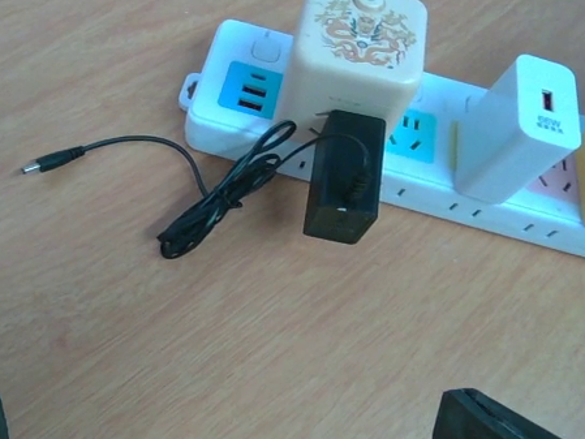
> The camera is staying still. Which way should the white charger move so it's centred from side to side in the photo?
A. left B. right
A
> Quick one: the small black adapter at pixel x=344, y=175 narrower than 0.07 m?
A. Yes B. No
A
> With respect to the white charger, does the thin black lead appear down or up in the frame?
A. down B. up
A
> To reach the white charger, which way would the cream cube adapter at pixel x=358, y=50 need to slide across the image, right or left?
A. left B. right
B
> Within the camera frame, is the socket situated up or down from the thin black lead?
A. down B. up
B
